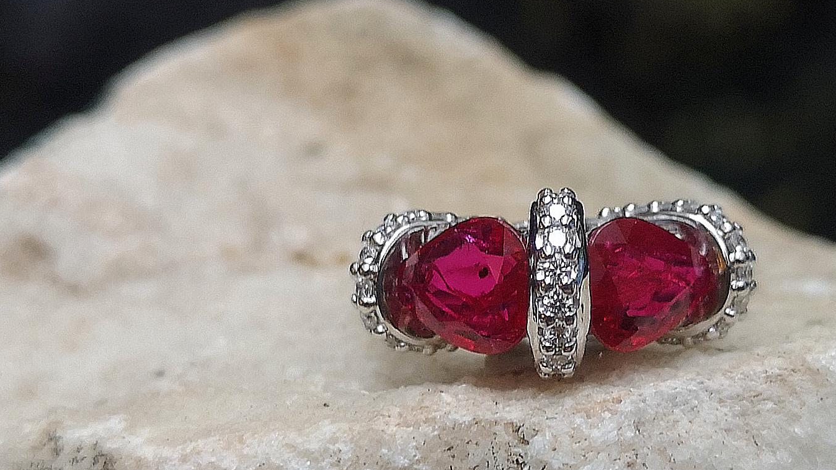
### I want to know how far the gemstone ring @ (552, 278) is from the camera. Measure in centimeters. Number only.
7.4

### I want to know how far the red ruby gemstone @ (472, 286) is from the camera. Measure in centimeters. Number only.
7.6

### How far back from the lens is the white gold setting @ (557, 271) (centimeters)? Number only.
7.4

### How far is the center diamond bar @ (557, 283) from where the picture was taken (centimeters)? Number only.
7.3

